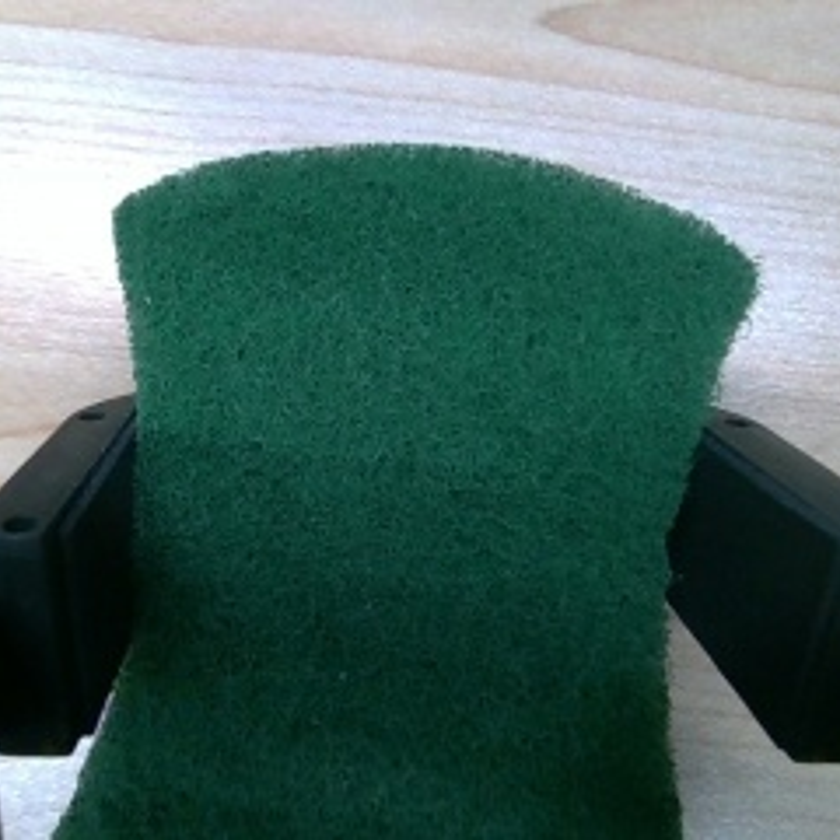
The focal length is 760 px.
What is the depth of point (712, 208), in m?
0.117
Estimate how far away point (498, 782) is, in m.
0.076
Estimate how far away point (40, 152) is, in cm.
12.3
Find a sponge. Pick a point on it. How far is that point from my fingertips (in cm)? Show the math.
Where the fingertips would meet: pixel (398, 464), depth ≈ 11.2 cm
Sponge: pixel (435, 323), depth ≈ 7.7 cm
Ahead = object depth - fingertip depth = 7.7 - 11.2 = -3.5 cm
Right of the fingertips ≈ 0.1 cm
Down from the fingertips ≈ -1.6 cm
Straight-line distance = √(ahead² + right² + down²) = √((-3.5)² + 0.1² + (-1.6)²) = 3.8 cm
